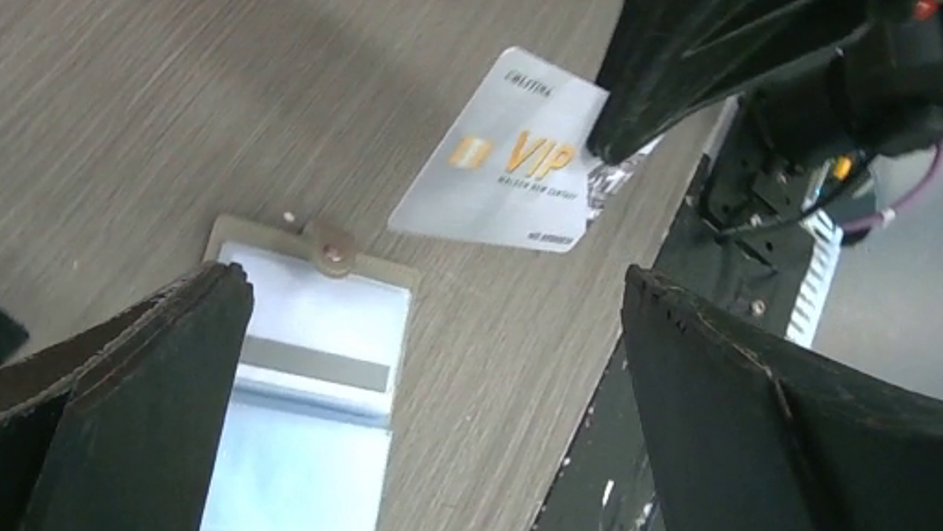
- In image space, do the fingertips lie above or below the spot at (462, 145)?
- In the shot, the fingertips are below the spot at (462, 145).
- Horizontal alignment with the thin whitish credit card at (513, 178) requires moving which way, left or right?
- To reach the thin whitish credit card at (513, 178), the hand has to go right.
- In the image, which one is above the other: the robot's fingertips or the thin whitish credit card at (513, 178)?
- In the image, the thin whitish credit card at (513, 178) is above the robot's fingertips.
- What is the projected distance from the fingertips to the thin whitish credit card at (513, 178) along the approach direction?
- Projected onto the approach axis, the distance from the fingertips to the thin whitish credit card at (513, 178) comes to 4.4cm.
